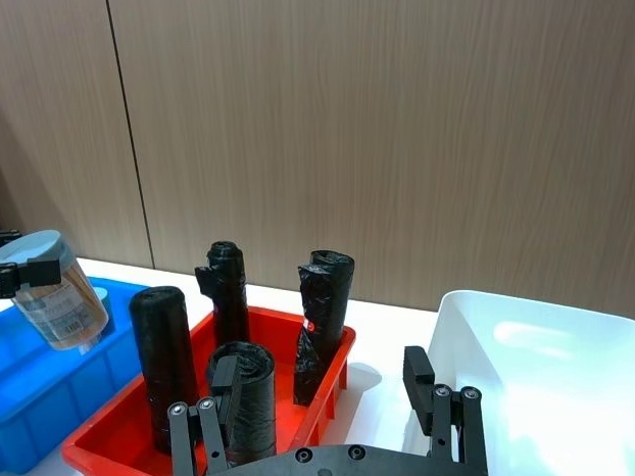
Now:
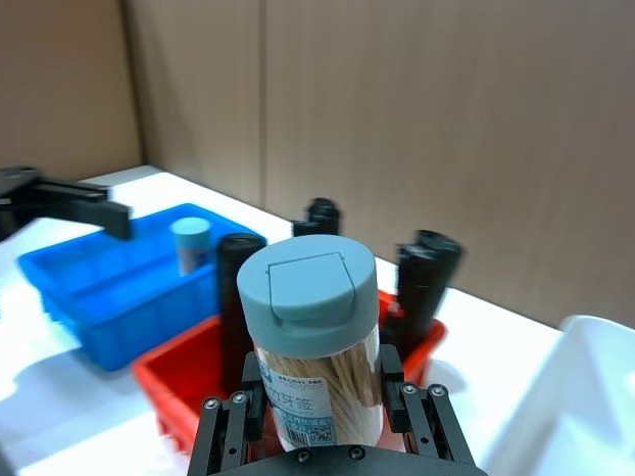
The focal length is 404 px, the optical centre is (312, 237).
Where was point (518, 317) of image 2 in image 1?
[407, 310]
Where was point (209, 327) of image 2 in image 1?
[136, 388]
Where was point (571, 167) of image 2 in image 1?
[417, 178]
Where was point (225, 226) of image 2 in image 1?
[122, 289]
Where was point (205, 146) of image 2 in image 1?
[79, 215]
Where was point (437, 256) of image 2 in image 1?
[333, 270]
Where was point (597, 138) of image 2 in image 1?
[430, 153]
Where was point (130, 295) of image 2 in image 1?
[26, 388]
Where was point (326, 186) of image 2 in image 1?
[216, 232]
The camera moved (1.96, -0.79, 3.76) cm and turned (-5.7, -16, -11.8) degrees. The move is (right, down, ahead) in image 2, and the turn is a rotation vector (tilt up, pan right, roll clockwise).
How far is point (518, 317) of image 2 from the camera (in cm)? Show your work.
Same point in image 1: (407, 310)
Lens distortion: small
Without the rotation = (407, 310) rotated by (5.7, 16, 11.8) degrees = (519, 306)
Shift in y = 306 − 317 = -11 px
Pixels from centre = 306 − 237 = 69 px
Depth = (focal length × move down − pixels from centre × move ahead) / shift = (404 × (-0.79) − 69 × 3.76) / (-11) = (-319.16 − 259.44) / (-11) = -578.6 / (-11) = 52.6 cm
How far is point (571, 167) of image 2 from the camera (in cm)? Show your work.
Same point in image 1: (417, 178)
Lens distortion: small
Without the rotation = (417, 178) rotated by (5.7, 16, 11.8) degrees = (570, 165)
Shift in y = 165 − 167 = -2 px, too small to triangulate
Depth ≈ 44.2 cm
